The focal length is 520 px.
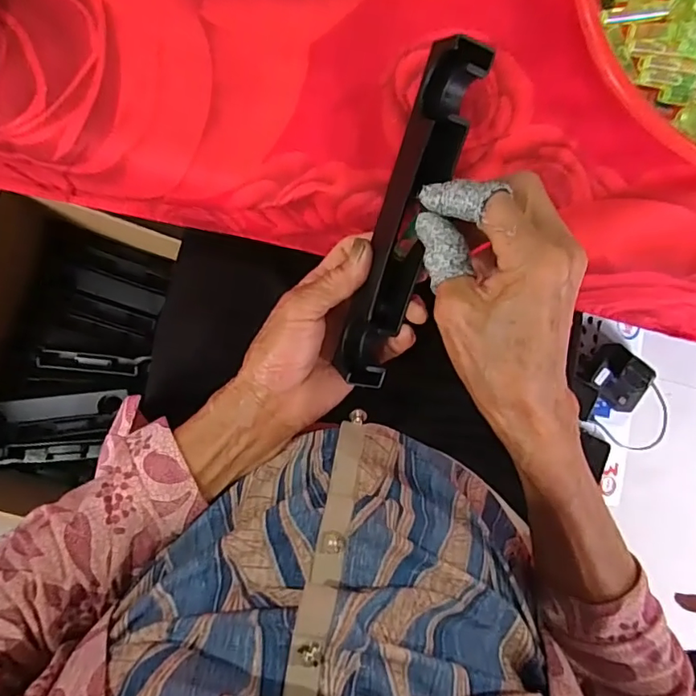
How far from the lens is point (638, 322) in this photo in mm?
458

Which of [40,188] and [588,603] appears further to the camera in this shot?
[40,188]

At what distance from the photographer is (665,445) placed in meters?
1.249

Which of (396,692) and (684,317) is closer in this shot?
(396,692)

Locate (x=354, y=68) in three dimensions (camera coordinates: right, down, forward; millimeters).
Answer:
(4, -169, 313)

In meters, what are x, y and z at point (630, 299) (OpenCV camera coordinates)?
(0.229, -0.039, 0.420)

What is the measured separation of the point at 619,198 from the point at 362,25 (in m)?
0.195

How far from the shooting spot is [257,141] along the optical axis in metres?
0.312

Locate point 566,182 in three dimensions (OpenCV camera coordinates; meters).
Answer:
(0.138, -0.105, 0.329)

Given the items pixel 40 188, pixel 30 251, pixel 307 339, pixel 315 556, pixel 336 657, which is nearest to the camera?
pixel 336 657

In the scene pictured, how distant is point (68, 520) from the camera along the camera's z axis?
299mm

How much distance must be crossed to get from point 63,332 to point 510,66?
0.708 m

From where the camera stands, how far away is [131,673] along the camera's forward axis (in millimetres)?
217

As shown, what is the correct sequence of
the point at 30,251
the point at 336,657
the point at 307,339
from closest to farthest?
the point at 336,657, the point at 307,339, the point at 30,251

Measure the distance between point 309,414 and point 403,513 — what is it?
0.082 m

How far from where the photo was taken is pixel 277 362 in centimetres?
30.2

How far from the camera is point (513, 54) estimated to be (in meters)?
0.327

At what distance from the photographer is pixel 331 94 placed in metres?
0.312

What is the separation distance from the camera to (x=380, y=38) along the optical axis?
31.7 cm

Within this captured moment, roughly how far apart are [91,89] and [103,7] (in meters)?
0.049

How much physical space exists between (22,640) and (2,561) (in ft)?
0.151

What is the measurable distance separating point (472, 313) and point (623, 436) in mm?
653

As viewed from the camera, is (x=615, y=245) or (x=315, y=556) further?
(x=615, y=245)
